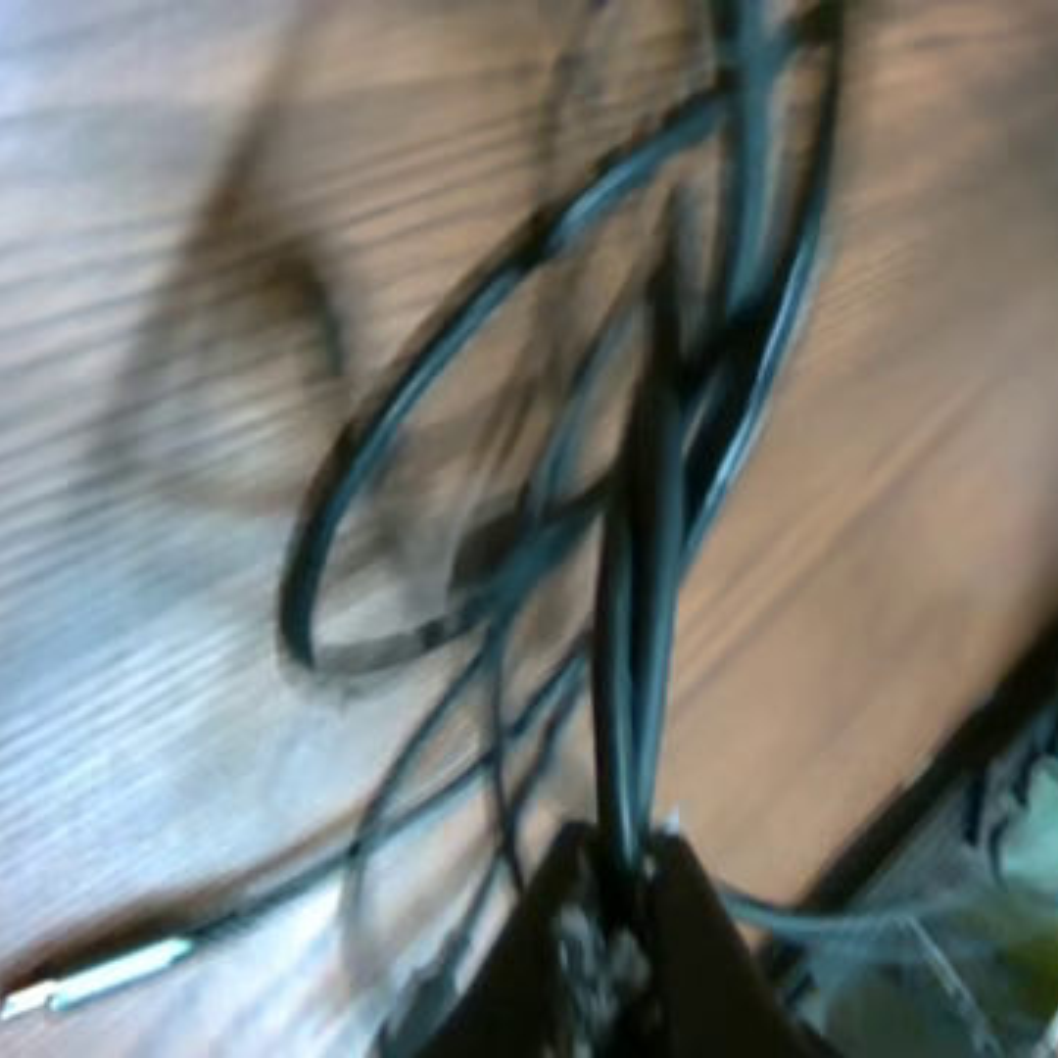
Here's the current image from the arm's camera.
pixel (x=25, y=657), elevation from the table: 0 mm
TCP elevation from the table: 103 mm
